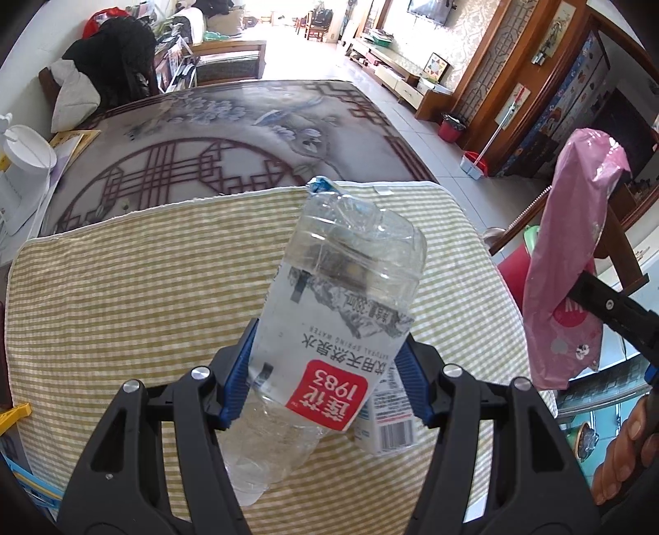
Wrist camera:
the spot at <448, 278> z distance from camera: 0.30 meters
closer: the spot at <478, 203> or the spot at <261, 44>: the spot at <261, 44>
the spot at <371, 75> range from camera: 2.60 meters
estimated depth of the spot at <493, 393>: 0.06 meters
the spot at <448, 278> distance from the spot at <371, 75>: 3.32 meters
camera depth of the spot at <459, 248>: 0.34 meters
line length the spot at <478, 203> to the spot at <493, 393>: 2.03 meters
